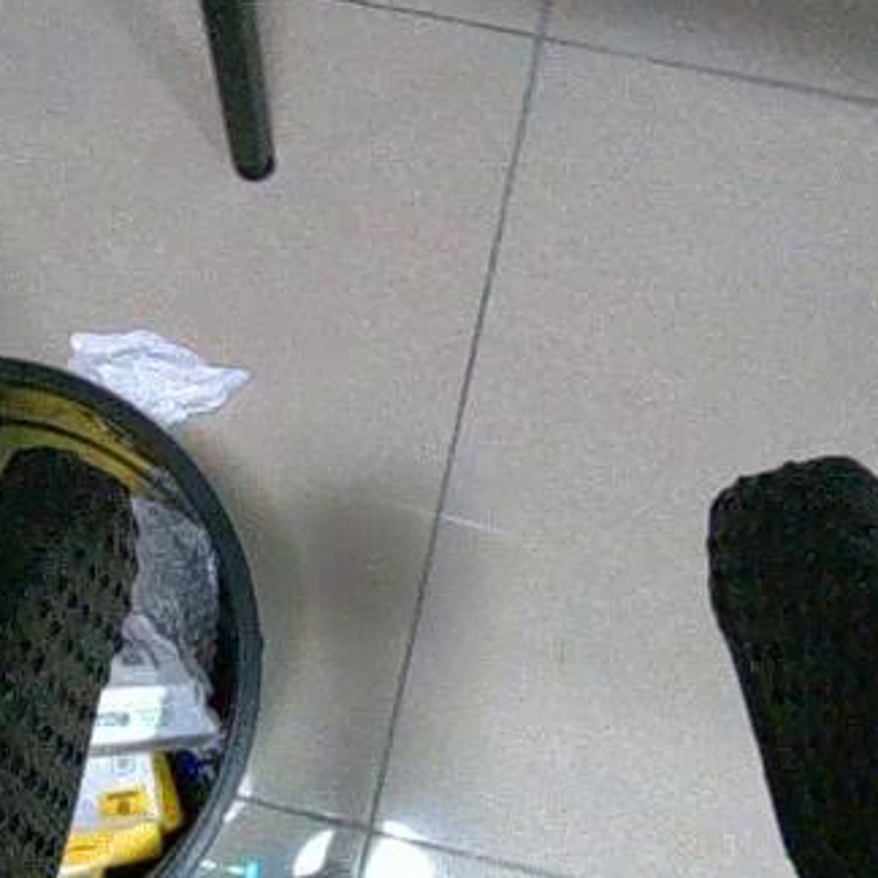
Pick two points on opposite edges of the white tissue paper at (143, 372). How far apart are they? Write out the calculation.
Real span ≈ 10.7 cm
Edges: (72, 342), (219, 404)
Span in pixels = √((219 − 72)² + (404 − 342)²) = 160 px
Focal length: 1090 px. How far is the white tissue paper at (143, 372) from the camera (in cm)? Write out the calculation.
Depth = focal length × real span ÷ span in pixels = 1090 × 10.7 ÷ 160 = 72.9 cm
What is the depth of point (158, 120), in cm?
76.1
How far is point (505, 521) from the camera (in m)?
0.683
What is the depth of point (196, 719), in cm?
47.6
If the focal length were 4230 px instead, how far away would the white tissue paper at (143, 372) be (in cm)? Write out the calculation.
Depth = focal length × real span ÷ span in pixels = 4230 × 10.7 ÷ 160 = 282.9 cm
